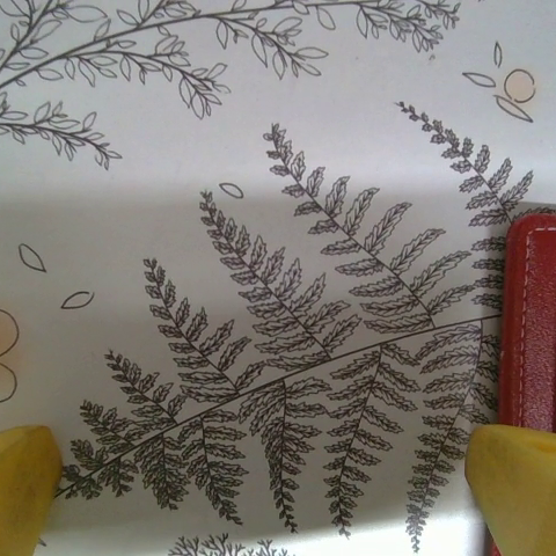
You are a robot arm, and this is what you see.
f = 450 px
[INFO] the red stitched card holder @ <539, 238> sideways correction: 0.056 m right
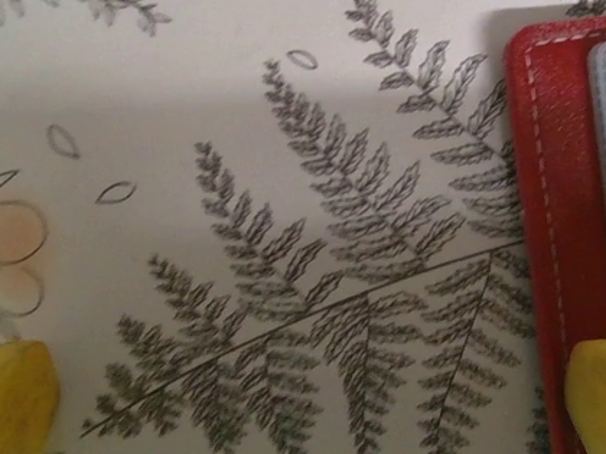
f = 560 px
[INFO] the red stitched card holder @ <561, 192> sideways correction: 0.039 m right
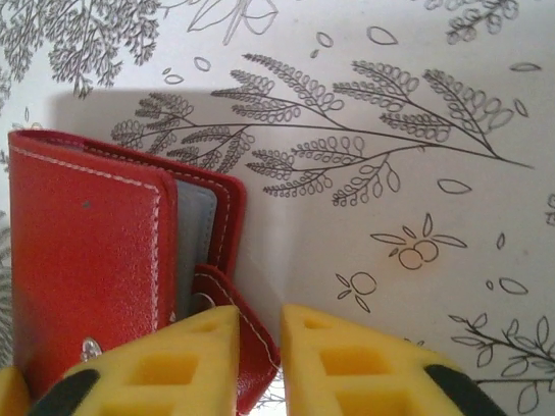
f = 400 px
[INFO] the red stitched folding wallet @ <123, 231> sideways correction: 0.031 m left
